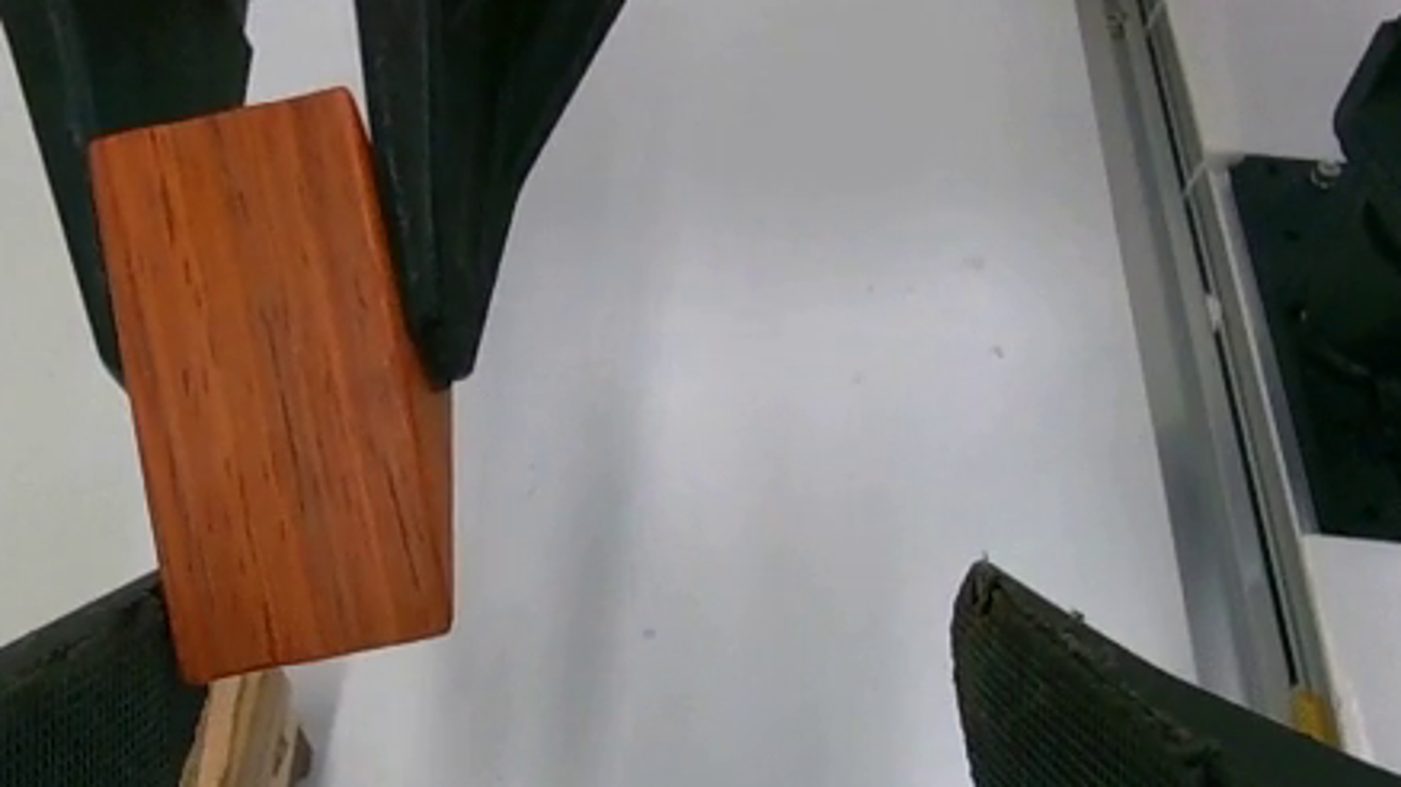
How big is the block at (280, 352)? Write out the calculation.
Actual span: about 5.8 cm
Opposite edges: (236, 111), (335, 652)
Span in pixels = sqrt((335 - 236)^2 + (652 - 111)^2) = 550 px
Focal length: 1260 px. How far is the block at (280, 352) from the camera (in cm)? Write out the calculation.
Distance = focal length * actual span / span in pixels = 1260 * 5.8 / 550 = 13.3 cm
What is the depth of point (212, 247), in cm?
13.3
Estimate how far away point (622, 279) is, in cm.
53.3
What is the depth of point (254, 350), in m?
0.133
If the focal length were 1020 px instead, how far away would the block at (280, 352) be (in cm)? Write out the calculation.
Distance = focal length * actual span / span in pixels = 1020 * 5.8 / 550 = 10.8 cm
